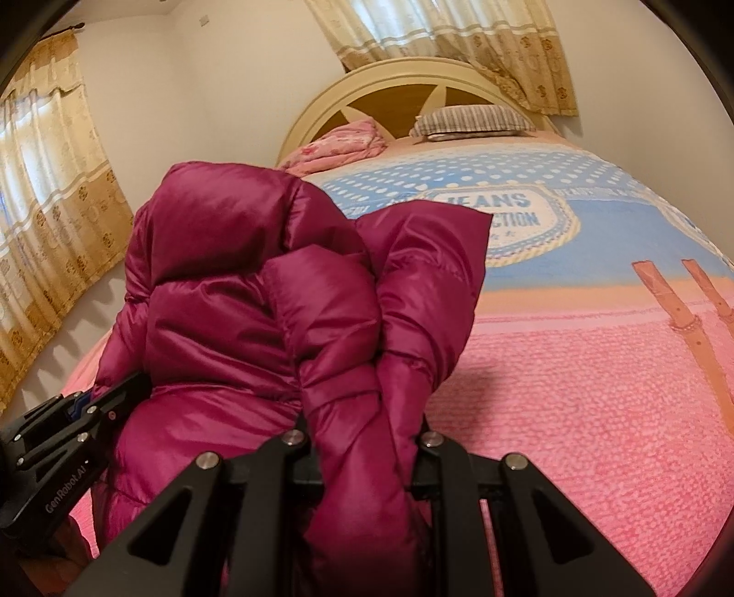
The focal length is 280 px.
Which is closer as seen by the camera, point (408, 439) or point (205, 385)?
point (408, 439)

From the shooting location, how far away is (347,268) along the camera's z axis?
102 millimetres

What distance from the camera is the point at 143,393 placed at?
12.5cm

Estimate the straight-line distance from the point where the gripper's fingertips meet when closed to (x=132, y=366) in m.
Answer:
0.141

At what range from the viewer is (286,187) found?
4.27 inches

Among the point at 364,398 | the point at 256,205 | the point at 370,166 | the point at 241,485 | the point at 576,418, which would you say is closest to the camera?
the point at 241,485

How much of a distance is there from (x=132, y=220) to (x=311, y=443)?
1794 millimetres

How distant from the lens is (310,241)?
0.109m

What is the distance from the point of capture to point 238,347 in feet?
0.355

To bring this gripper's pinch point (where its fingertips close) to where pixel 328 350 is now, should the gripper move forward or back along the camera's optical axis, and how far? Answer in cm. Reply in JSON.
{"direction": "back", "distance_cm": 4.3}

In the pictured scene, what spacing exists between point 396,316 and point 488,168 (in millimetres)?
705

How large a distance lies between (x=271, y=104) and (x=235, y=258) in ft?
6.615

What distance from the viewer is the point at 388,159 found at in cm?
100.6

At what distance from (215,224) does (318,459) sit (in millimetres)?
98

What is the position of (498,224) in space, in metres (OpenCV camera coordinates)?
(0.205, -0.128, 0.359)

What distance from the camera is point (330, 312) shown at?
90 mm

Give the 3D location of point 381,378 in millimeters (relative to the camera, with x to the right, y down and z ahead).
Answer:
(8, 22, 89)

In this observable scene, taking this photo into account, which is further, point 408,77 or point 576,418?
point 408,77

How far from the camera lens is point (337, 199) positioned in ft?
2.229

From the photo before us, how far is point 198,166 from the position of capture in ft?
0.358

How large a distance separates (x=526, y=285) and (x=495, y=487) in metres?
0.241

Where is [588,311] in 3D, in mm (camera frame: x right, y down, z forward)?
(212, 0, 193)

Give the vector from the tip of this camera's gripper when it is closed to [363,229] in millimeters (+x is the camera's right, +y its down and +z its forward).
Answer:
(1, -76, 0)

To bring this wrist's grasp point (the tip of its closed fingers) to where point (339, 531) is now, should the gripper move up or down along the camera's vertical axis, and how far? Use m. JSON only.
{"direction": "down", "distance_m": 0.020}

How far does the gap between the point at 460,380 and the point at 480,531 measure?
6.31 inches

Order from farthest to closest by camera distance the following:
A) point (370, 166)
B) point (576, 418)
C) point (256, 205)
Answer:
1. point (370, 166)
2. point (576, 418)
3. point (256, 205)
